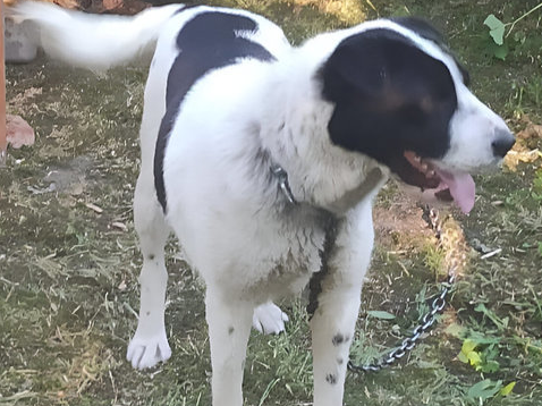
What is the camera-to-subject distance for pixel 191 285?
12.5 feet

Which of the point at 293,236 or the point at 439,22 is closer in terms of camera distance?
the point at 293,236

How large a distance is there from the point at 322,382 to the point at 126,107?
2.94 m

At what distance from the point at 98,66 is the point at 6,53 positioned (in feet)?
8.30

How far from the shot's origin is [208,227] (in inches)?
95.6

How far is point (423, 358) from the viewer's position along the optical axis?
11.0ft

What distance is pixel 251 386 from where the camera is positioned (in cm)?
323

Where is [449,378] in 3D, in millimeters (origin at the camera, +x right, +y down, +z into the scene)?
(596, 585, 3254)

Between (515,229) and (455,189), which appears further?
(515,229)

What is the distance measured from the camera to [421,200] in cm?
226

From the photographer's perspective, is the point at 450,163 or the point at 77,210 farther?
the point at 77,210

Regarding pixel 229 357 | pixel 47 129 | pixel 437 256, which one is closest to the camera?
pixel 229 357

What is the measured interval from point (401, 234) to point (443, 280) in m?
0.36

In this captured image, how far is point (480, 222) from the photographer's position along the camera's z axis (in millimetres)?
4220

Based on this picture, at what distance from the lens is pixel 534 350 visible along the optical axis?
3.35 meters

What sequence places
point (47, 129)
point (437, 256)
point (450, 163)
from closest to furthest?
1. point (450, 163)
2. point (437, 256)
3. point (47, 129)

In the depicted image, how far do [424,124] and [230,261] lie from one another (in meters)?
0.63

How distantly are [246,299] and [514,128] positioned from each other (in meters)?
2.78

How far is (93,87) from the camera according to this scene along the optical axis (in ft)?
18.0

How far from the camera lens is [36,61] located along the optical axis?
18.8 ft

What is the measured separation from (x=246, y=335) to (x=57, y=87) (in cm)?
322

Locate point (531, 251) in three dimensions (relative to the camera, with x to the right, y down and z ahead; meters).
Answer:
(1.07, 0.20, 3.98)

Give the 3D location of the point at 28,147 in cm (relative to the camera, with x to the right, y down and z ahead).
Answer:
(-118, -27, 486)
